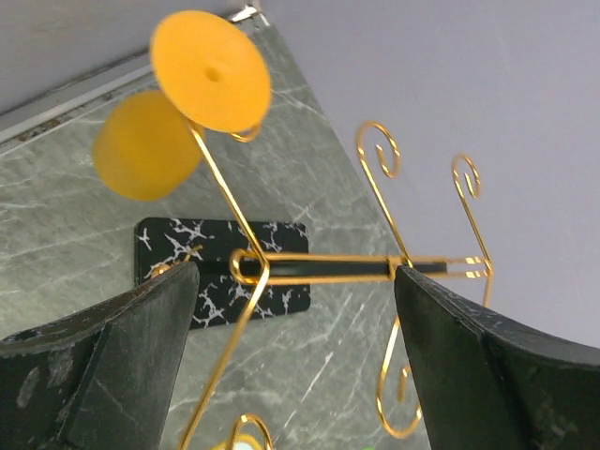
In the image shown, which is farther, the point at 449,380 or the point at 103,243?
the point at 103,243

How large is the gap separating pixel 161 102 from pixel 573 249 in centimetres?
59.9

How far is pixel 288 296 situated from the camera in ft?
1.820

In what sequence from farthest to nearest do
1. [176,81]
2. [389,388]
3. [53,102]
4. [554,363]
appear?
1. [389,388]
2. [53,102]
3. [176,81]
4. [554,363]

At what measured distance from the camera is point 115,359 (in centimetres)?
8.6

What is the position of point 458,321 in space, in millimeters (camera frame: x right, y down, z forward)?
(42, 25, 96)

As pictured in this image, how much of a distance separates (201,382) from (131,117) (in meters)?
0.351

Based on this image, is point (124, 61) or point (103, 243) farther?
point (124, 61)

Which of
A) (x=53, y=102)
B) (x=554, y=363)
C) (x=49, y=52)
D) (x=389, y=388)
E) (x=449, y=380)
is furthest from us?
(x=389, y=388)

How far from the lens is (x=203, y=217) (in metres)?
0.499

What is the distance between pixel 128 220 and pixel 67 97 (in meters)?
0.155

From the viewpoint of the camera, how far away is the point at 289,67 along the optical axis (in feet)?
2.044

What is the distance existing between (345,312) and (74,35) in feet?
1.792

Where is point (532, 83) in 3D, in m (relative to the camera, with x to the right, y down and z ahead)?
(0.289, -0.177, 0.448)

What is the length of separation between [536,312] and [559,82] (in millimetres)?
420

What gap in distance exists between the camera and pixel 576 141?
0.457m

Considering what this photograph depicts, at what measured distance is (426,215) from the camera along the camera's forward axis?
68.1 cm

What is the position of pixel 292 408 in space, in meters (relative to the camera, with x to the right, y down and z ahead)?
(-0.011, 0.280, 0.565)

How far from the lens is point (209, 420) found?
478 millimetres

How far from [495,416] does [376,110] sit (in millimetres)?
583

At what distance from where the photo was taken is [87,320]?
0.090m

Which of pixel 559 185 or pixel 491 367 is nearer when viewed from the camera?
pixel 491 367

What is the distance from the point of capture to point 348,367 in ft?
2.139
